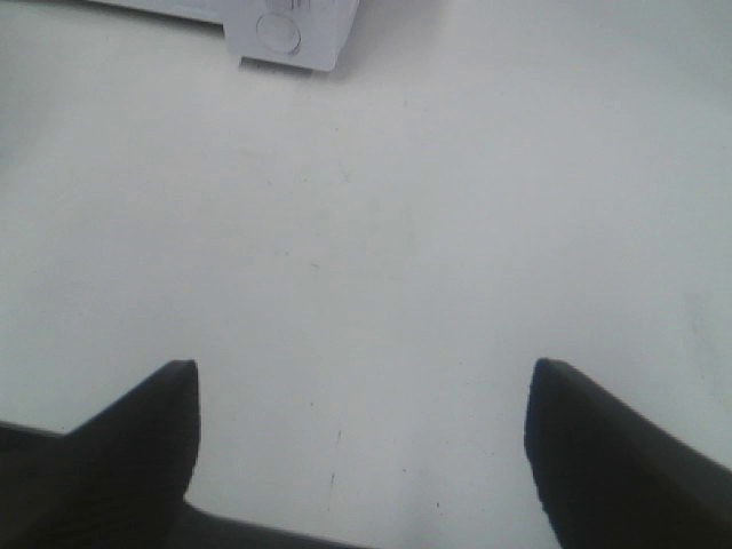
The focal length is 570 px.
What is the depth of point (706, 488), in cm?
7.3
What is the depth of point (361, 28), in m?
0.54
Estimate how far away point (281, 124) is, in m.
0.47
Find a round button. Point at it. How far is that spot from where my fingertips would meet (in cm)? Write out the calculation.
Where the fingertips would meet: pixel (366, 401), depth ≈ 12.0 cm
Round button: pixel (278, 31), depth ≈ 45.9 cm
Ahead = object depth − fingertip depth = 45.9 − 12.0 = 33.9 cm
Right of the fingertips ≈ -7.0 cm
Down from the fingertips ≈ -20.8 cm
Straight-line distance = √(ahead² + right² + down²) = √(33.9² + (-7.0)² + (-20.8)²) = 40.4 cm
